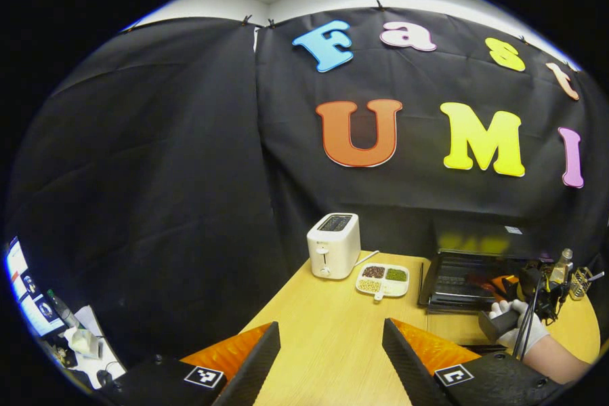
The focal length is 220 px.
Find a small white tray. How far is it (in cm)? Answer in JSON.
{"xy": [372, 285], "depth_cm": 56.0}
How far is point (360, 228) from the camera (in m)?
0.802
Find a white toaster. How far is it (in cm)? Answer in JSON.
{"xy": [333, 235], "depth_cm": 57.0}
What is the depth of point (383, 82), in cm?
56.1
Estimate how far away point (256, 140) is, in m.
0.673
